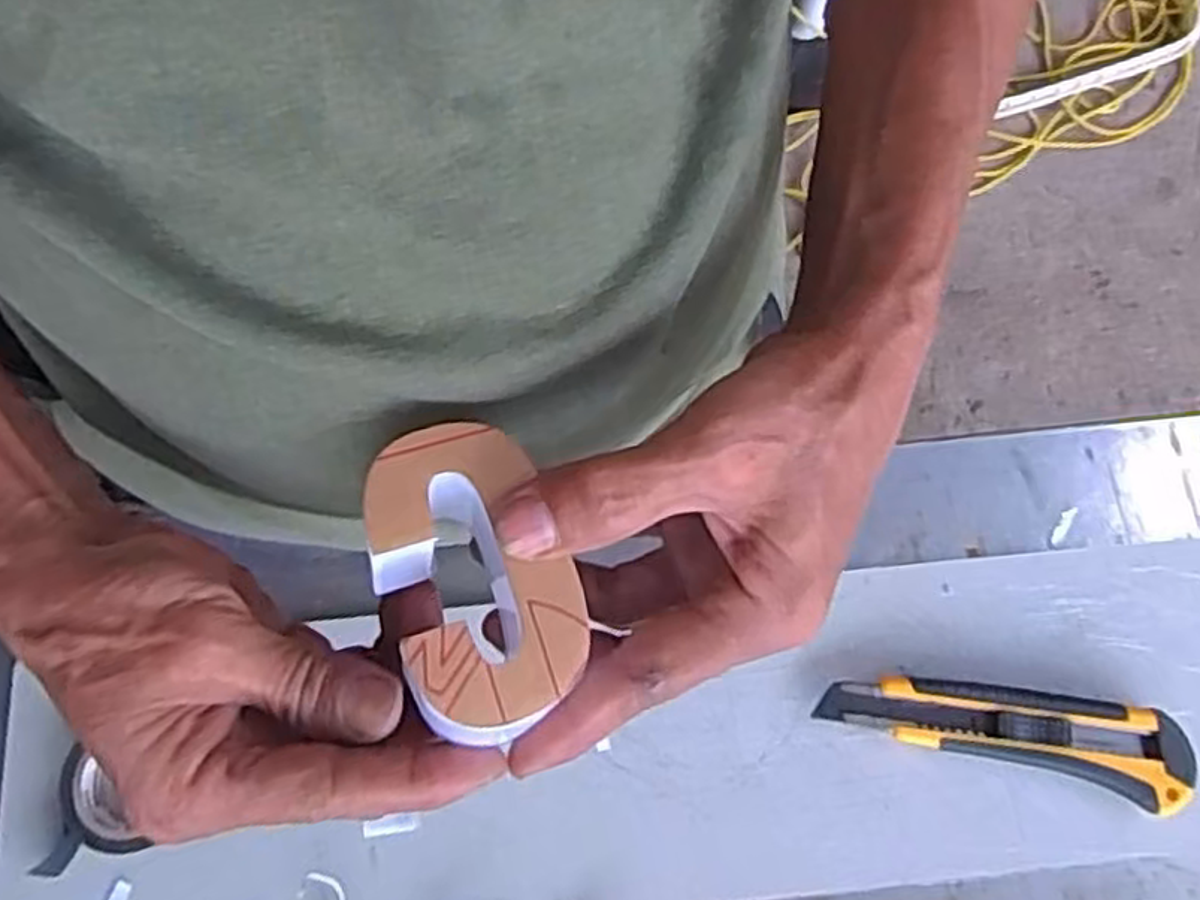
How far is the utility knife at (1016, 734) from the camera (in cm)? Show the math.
Edge pixels: (829, 688), (1196, 792)
Real span parallel to the image plane ≈ 17.3 cm
Apparent span = sqrt((1196 - 829)^2 + (792 - 688)^2) = 381 px
Focal length ≈ 970 px
Distance from the camera = focal length * real span / apparent span = 970 * 17.3 / 381 = 44.0 cm
